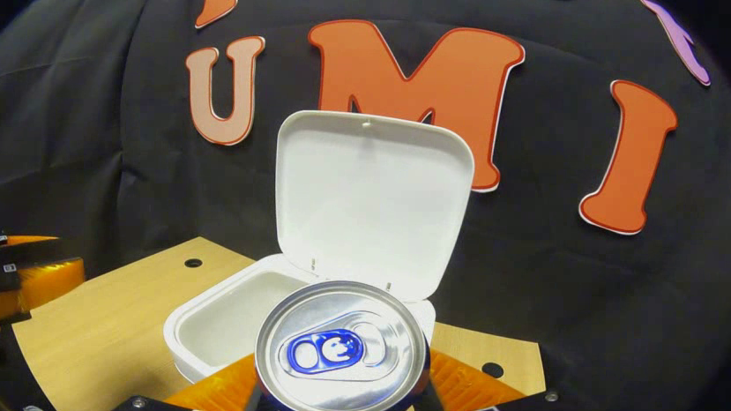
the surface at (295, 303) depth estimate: 4.3 in
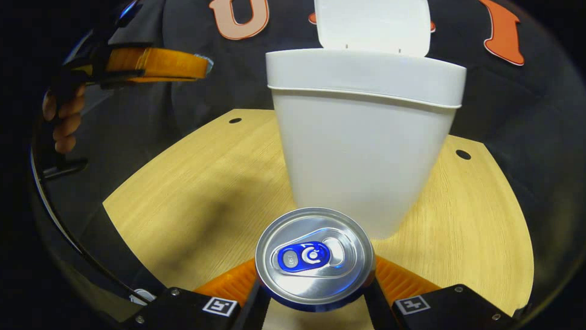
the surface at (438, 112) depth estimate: 5.0 in
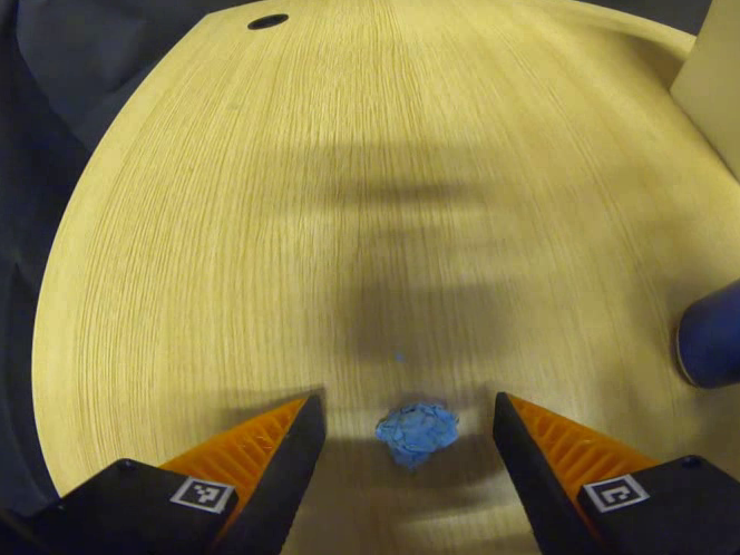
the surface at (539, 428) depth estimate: 4.3 in
